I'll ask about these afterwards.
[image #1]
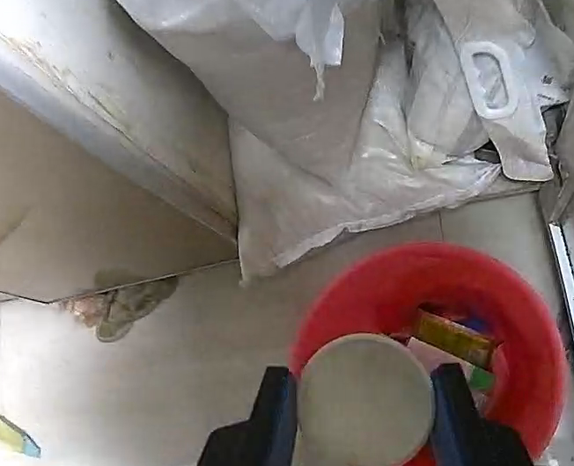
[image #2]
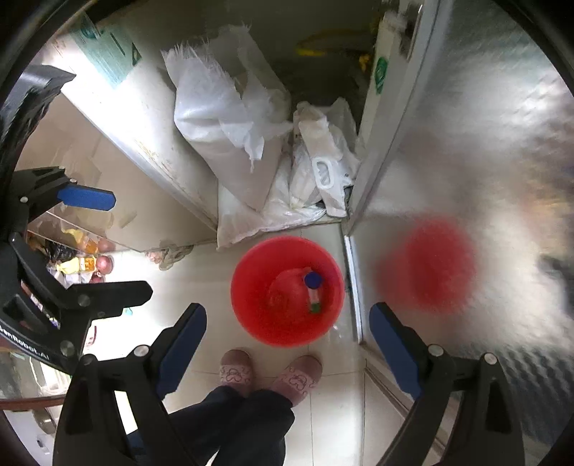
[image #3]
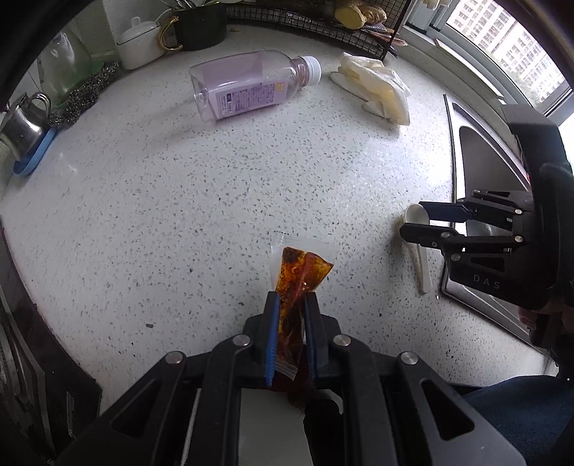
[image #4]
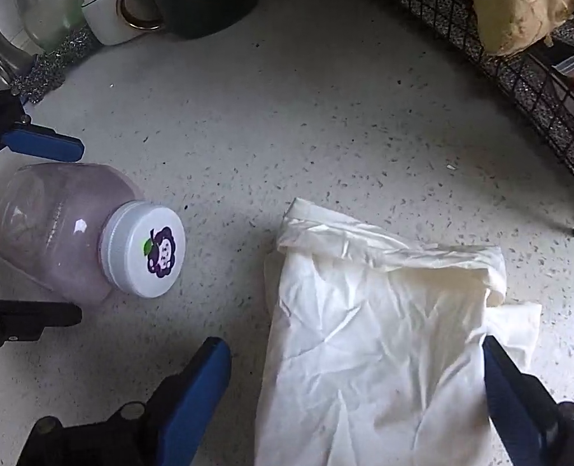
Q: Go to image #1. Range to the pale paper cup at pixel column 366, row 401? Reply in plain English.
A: Close to 11.8 centimeters.
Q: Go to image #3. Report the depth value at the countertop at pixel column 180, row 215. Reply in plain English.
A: 16.1 centimeters from the camera.
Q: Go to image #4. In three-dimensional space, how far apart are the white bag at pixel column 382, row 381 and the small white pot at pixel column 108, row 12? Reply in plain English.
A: Around 36.2 centimeters.
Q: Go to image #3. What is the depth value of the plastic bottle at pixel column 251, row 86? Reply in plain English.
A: Maybe 16.0 centimeters.
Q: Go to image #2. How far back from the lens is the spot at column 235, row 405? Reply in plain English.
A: It's 42.6 centimeters away.
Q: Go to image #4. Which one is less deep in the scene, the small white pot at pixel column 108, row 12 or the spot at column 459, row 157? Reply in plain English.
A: Going with the spot at column 459, row 157.
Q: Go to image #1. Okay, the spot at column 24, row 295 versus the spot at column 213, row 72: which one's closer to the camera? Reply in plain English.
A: It looks like the spot at column 213, row 72 is nearer.
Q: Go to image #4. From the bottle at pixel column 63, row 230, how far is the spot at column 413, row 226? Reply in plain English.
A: My estimate is 15.4 centimeters.
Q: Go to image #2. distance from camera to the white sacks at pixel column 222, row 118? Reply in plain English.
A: The white sacks at pixel column 222, row 118 sits about 28.5 centimeters away.
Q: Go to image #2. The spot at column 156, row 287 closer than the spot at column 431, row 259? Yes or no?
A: no
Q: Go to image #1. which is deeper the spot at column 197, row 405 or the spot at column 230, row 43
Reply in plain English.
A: That's the spot at column 197, row 405.
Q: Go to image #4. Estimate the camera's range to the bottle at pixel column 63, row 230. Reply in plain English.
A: Somewhere near 12.8 centimeters.
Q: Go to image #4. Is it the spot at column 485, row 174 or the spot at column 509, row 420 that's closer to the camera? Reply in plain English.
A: The nearer one is the spot at column 509, row 420.
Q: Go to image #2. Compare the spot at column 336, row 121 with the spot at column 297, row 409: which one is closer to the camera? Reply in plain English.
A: The spot at column 336, row 121, by the look of it.
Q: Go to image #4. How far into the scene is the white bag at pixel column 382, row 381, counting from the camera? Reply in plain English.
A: Maybe 8.0 centimeters.
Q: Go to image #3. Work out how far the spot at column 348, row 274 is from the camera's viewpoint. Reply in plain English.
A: Close to 16.8 centimeters.
